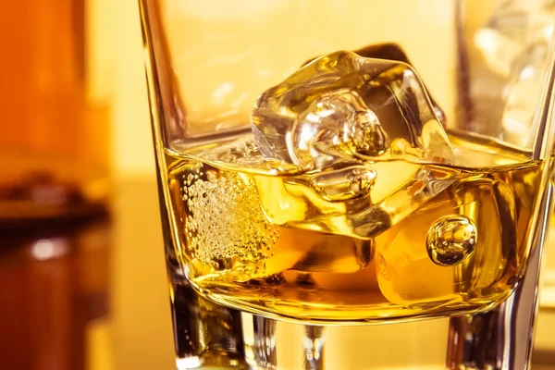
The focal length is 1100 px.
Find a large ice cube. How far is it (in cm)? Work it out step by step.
Pixel: (350, 145)
Opposite edges: (263, 156), (446, 136)
Span in the image = √((446 − 263)² + (156 − 136)²) = 184 px
Real span ≈ 3.5 cm
Distance from the camera = focal length × real span ÷ span in the image = 1100 × 3.5 ÷ 184 = 20.9 cm
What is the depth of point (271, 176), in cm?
21.2
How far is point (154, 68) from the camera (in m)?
0.233
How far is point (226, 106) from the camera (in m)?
0.242
